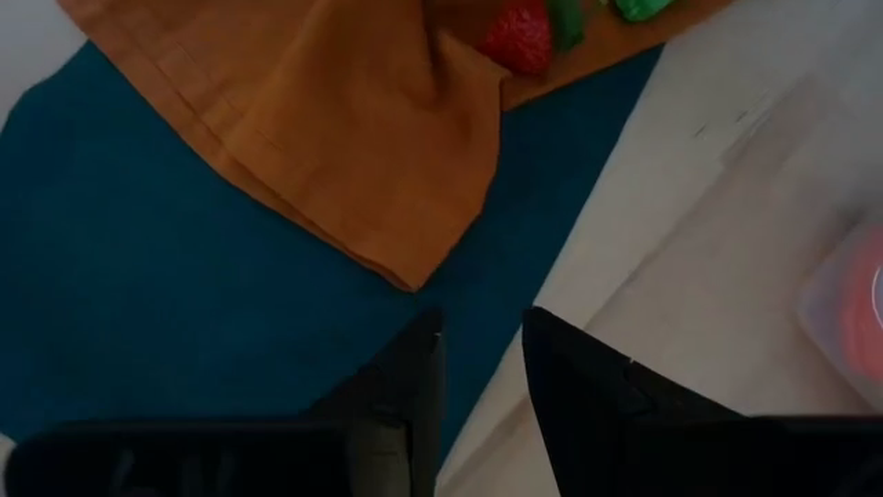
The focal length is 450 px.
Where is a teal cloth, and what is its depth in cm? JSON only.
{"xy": [185, 311], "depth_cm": 18.1}
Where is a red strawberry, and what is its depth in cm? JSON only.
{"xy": [516, 46], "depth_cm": 19.4}
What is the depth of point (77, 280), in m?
0.179
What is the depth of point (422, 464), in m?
0.070
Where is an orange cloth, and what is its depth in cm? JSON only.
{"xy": [329, 97], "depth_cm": 18.7}
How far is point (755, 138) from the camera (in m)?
0.220
